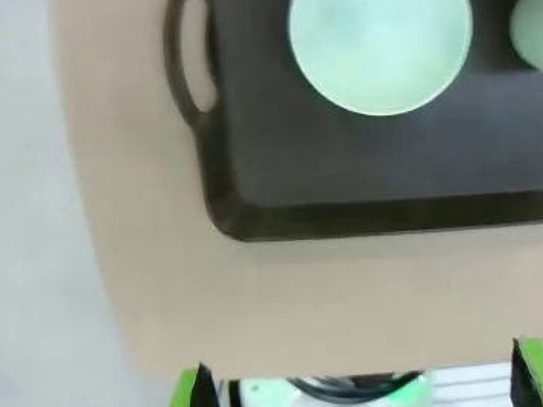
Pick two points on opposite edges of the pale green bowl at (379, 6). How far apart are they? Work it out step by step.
Actual span ~ 12.7 cm
Opposite edges: (289, 24), (470, 24)
Apparent span = 470 - 289 = 181 px
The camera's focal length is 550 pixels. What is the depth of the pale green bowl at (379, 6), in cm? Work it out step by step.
Depth = focal length * actual span / apparent span = 550 * 12.7 / 181 = 38.6 cm
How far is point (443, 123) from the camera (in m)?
0.439
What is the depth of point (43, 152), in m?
1.211
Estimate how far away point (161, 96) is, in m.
0.416
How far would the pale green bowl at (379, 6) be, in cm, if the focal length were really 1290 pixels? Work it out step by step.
Depth = focal length * actual span / apparent span = 1290 * 12.7 / 181 = 90.5 cm
